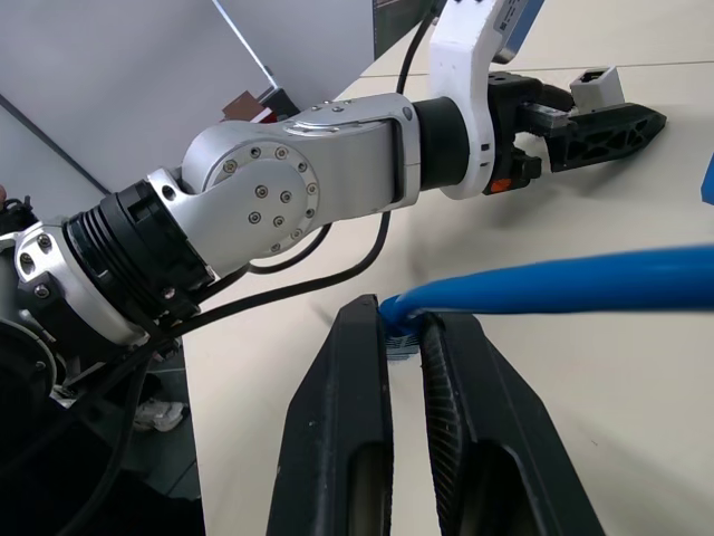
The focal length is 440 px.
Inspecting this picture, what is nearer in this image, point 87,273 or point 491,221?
point 87,273

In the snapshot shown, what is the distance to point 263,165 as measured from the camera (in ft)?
0.648

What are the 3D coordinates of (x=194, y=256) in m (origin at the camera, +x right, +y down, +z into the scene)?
(-0.073, -0.006, 0.202)

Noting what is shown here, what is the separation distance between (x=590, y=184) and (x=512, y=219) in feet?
0.161

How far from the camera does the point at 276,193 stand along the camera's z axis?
8.07 inches

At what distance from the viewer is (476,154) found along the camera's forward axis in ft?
0.770

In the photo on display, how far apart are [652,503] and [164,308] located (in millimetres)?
214

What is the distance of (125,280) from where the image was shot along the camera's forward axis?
0.194m

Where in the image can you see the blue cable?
(580, 285)

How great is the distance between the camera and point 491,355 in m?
0.072

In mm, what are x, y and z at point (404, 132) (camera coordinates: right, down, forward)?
(26, -70, 221)

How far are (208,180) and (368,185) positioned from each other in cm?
8.2

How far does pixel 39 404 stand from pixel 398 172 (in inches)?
8.06

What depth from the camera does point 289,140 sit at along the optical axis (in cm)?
20.1

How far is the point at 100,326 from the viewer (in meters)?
0.197

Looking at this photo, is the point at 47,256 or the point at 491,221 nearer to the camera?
the point at 47,256

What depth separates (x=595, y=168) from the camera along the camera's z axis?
0.893 ft
